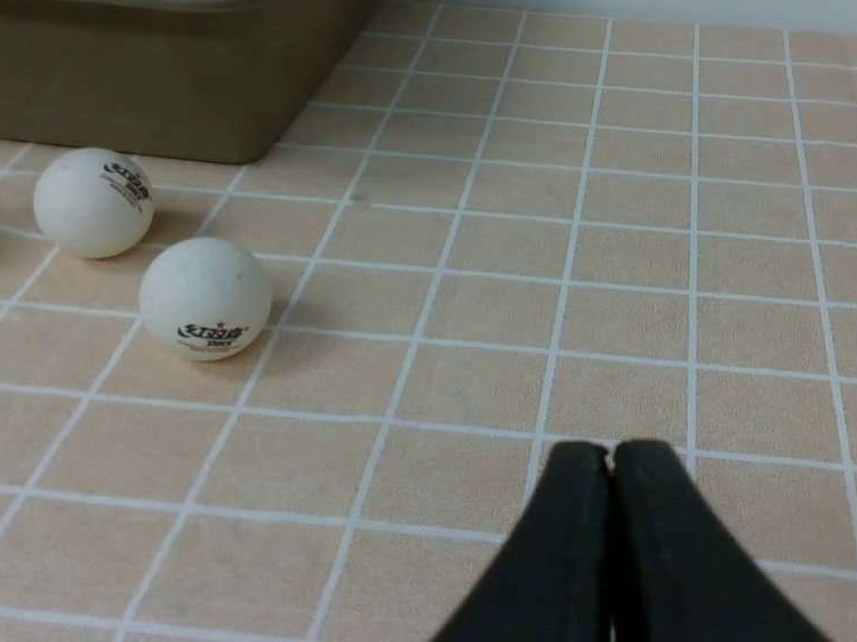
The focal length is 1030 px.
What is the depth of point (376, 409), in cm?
33.3
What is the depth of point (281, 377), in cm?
34.3
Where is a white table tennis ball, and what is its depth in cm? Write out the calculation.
Location: (94, 192)
Opposite edges: (93, 149), (93, 258)
Size in the image = 258 - 149 = 109 px
Physical size: about 4.0 cm
Depth = focal length * physical size / size in the image = 1030 * 4.0 / 109 = 37.8 cm
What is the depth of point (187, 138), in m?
0.434
